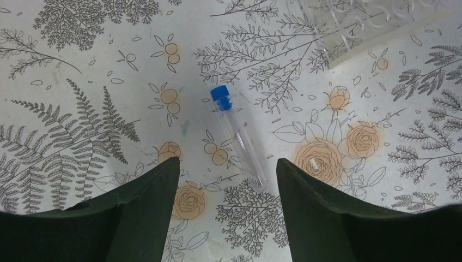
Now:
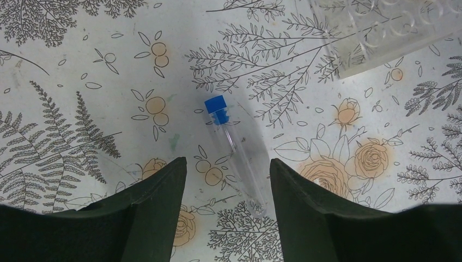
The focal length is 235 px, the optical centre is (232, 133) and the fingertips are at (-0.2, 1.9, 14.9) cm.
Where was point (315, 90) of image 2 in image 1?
[308, 79]
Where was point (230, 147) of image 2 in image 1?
[233, 131]
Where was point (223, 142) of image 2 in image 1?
[227, 127]
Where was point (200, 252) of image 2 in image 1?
[209, 225]
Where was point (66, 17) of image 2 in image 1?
[95, 26]
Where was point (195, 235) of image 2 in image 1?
[205, 210]
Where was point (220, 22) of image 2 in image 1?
[222, 24]
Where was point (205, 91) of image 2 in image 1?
[211, 83]
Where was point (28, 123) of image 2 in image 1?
[64, 113]
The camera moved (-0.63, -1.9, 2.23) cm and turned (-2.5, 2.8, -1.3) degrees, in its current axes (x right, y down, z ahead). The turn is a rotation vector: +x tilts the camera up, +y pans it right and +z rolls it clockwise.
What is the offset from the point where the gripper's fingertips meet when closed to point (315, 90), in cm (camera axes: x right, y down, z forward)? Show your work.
Match in image 1: (308, 79)
Lens distortion: small
With the camera's turn undone = (308, 79) rotated by (2.5, -2.8, 1.3) degrees = (298, 71)
Parallax in y = 71 - 90 = -19 px
Pixels from centre = 71 - 133 = -62 px
Depth = (focal length * move down - pixels from centre * move ahead) / parallax = (235 * (-1.9) - (-62) * 2.23) / (-19) = (-446.5 - (-138.26)) / (-19) = -308.24 / (-19) = 16.2 cm
Right of the camera = (x - centre x) * depth / focal length = (315 - 232) * 16.2 / 235 = 5.7 cm
Down from the camera = (y - centre y) * depth / focal length = (90 - 133) * 16.2 / 235 = -3.0 cm
From the fingertips = (right, down, depth) - fingertips = (5.7, -3.0, 16.2) - (-0.2, 1.9, 14.9) = (5.9, -4.9, 1.3) cm
Would closing now pinch that exact spot? no
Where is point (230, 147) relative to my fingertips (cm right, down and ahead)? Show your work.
Match in image 1: (233, 131)
Lens distortion: small
With the camera's turn undone = (233, 131) rotated by (2.5, -2.8, 1.3) degrees = (222, 121)
Parallax in y = 121 - 147 = -26 px
Pixels from centre = 121 - 133 = -12 px
Depth = (focal length * move down - pixels from centre * move ahead) / parallax = (235 * (-1.9) - (-12) * 2.23) / (-26) = (-446.5 - (-26.76)) / (-26) = -419.74 / (-26) = 16.1 cm
Right of the camera = (x - centre x) * depth / focal length = (230 - 232) * 16.1 / 235 = -0.1 cm
Down from the camera = (y - centre y) * depth / focal length = (147 - 133) * 16.1 / 235 = 1.0 cm
From the fingertips = (right, down, depth) - fingertips = (-0.1, 1.0, 16.1) - (-0.2, 1.9, 14.9) = (0.1, -0.9, 1.2) cm
Would closing now pinch that exact spot? maybe
